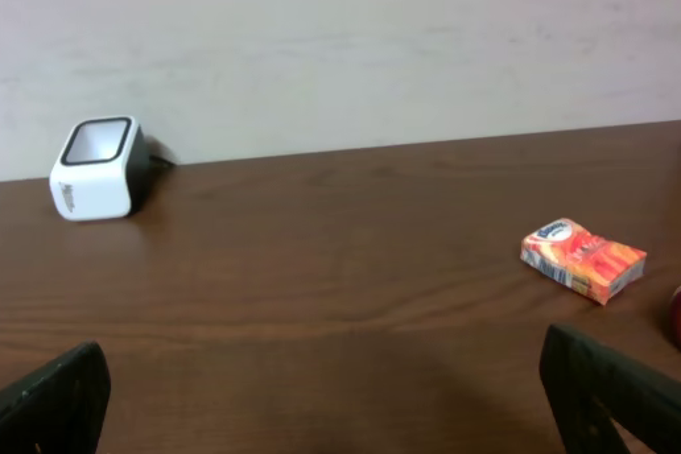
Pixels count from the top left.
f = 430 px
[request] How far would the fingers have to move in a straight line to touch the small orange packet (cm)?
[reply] 32.0
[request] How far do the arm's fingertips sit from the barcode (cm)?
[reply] 32.5
